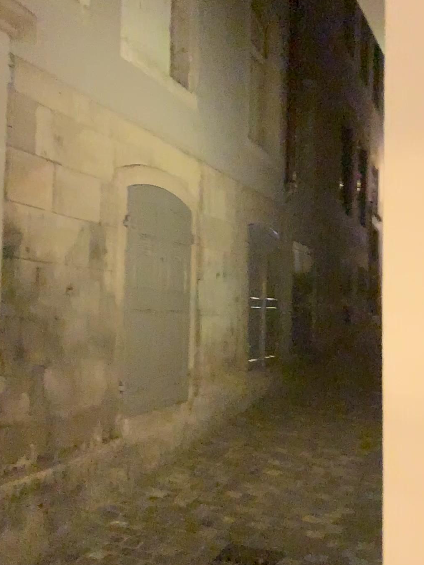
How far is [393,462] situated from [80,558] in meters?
2.25

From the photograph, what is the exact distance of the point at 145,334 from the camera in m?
4.99

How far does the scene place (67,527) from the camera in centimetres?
405

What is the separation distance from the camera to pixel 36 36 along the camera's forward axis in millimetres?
3744

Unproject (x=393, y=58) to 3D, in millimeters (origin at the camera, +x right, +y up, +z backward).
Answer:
(666, 819, -2404)

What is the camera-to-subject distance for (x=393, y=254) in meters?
2.32

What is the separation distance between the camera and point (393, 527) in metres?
2.25

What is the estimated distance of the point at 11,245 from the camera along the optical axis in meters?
3.54

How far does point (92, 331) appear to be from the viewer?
4328 mm

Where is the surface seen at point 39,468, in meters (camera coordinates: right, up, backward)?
(-0.98, -1.05, -3.80)

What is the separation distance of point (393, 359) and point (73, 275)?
7.82 feet

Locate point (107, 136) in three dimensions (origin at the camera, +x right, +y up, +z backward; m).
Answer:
(-0.70, 0.99, -4.50)

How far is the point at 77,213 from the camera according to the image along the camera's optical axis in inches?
163

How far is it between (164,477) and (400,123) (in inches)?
138

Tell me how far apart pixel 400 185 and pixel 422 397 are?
73 cm

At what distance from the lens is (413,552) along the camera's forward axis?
2.22 metres

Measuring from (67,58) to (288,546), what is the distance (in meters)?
3.21
